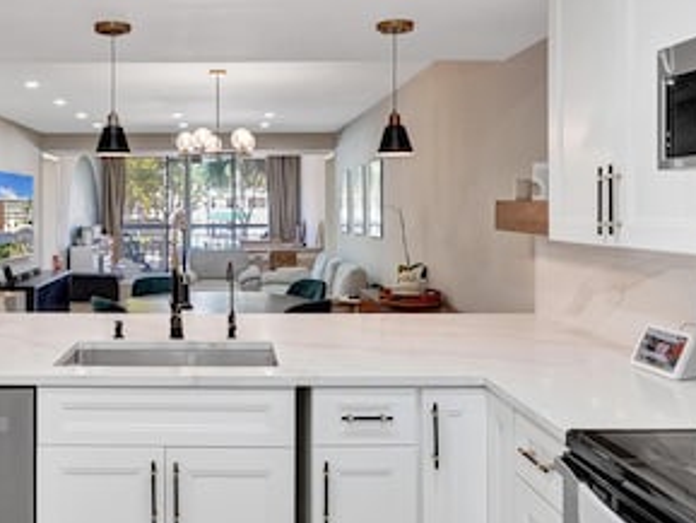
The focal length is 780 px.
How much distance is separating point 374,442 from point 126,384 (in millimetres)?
768

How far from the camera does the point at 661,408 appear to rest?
2117 millimetres

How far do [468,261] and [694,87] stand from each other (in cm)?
332

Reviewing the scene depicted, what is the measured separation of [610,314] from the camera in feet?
9.90

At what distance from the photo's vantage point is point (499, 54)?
3.80 meters

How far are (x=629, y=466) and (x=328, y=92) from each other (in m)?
5.60

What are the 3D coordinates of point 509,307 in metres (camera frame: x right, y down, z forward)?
(0.81, 0.23, 4.30)

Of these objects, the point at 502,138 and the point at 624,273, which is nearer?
the point at 624,273

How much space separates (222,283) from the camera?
11.1 metres

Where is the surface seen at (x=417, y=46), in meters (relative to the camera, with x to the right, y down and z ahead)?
(0.30, -0.97, 3.57)

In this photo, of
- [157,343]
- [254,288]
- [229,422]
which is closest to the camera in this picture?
[229,422]

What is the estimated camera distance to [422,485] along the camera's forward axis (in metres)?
2.49

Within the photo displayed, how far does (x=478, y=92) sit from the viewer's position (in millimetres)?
4775

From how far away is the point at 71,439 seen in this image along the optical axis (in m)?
2.33

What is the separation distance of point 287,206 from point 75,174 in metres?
3.51

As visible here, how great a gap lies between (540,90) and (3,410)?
2784mm

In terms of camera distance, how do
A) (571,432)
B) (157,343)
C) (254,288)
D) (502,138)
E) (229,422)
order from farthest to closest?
(254,288)
(502,138)
(157,343)
(229,422)
(571,432)

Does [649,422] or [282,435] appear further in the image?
[282,435]

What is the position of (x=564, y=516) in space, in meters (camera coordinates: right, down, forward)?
(0.48, 0.57, 1.93)

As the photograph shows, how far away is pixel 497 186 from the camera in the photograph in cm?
453

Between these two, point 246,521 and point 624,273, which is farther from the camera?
point 624,273

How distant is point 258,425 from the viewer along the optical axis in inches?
95.0

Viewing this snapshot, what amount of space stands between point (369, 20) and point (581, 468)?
191 cm
